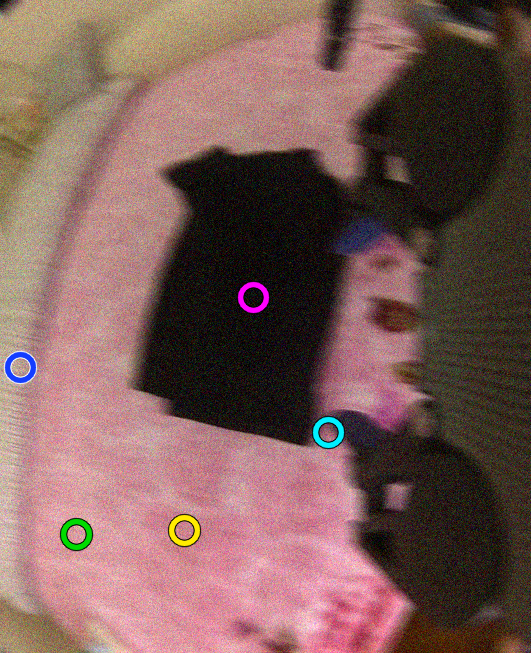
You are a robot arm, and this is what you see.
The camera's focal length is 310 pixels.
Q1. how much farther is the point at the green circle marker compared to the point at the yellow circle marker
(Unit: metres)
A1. Around 0.108 meters

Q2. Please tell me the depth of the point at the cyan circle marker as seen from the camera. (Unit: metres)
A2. Around 0.321 meters

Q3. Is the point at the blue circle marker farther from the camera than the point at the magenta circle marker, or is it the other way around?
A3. The point at the blue circle marker

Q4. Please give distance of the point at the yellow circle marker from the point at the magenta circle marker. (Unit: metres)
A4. Around 0.353 meters

